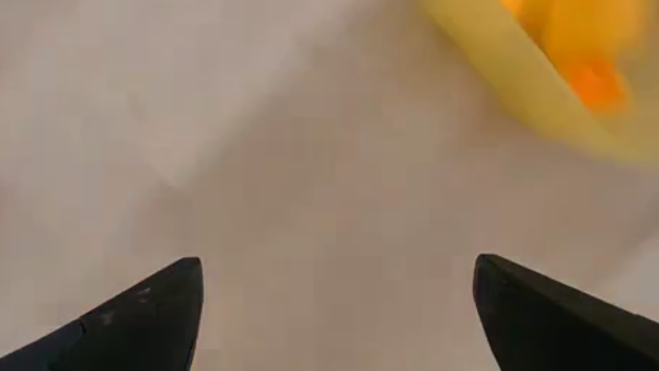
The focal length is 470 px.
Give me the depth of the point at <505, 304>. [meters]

About 0.093 m

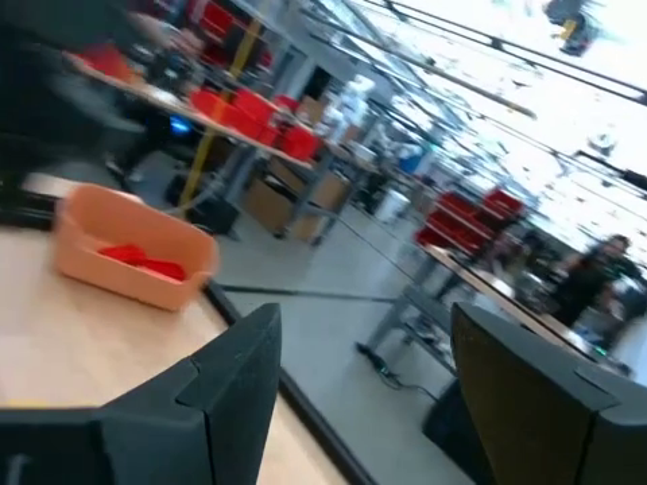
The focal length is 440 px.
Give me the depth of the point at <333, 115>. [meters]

About 3.555 m

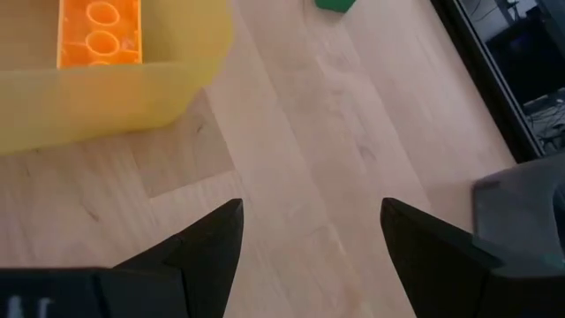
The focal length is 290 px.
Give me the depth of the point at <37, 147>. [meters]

About 0.120 m

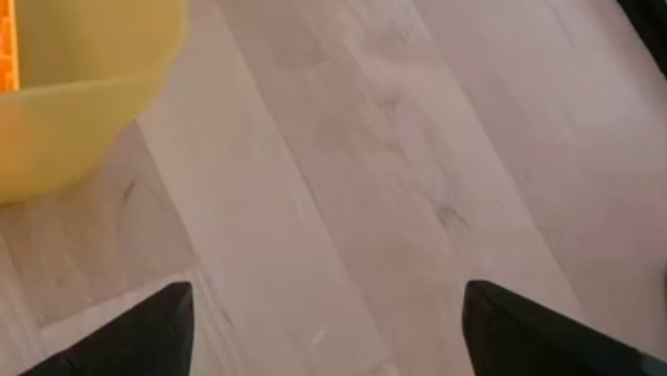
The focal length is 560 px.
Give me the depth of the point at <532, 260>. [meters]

About 0.225 m

